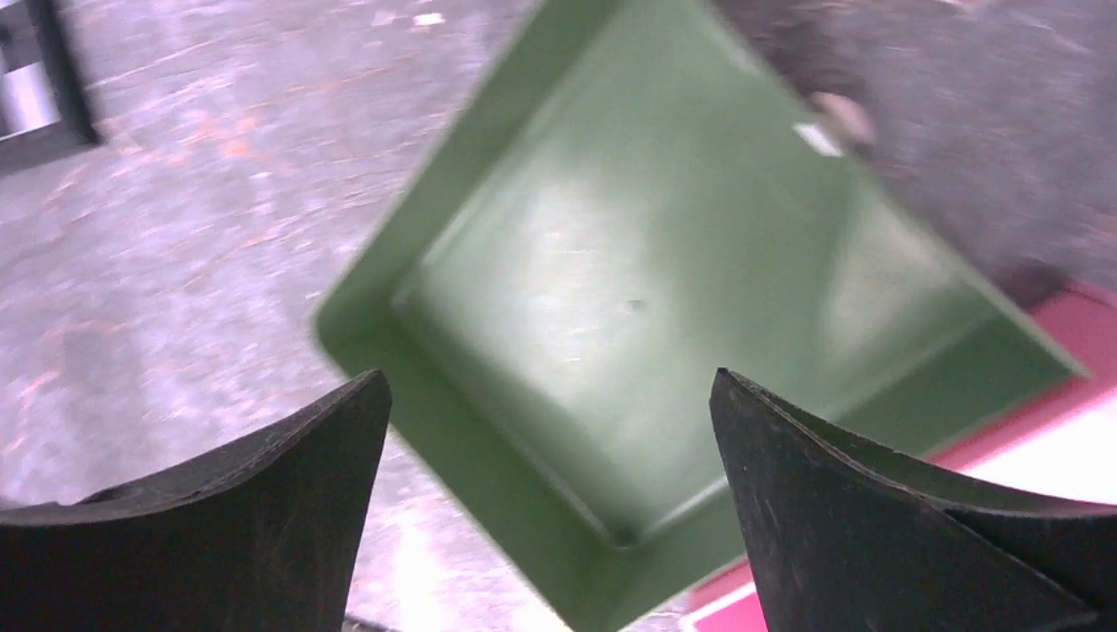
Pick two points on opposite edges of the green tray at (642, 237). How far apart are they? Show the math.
Real size ≈ 20.4 cm
Opposite edges: (480, 522), (840, 155)
Size in the image = √((840 - 480)² + (522 - 155)²) = 514 px
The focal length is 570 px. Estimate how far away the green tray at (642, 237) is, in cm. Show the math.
Distance from the camera = focal length · real size / size in the image = 570 · 20.4 / 514 = 22.6 cm
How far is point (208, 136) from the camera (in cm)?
31.0
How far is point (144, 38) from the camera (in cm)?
30.9
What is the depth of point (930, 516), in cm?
6.3
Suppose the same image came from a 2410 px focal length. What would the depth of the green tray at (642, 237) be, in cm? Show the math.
Distance from the camera = focal length · real size / size in the image = 2410 · 20.4 / 514 = 95.6 cm
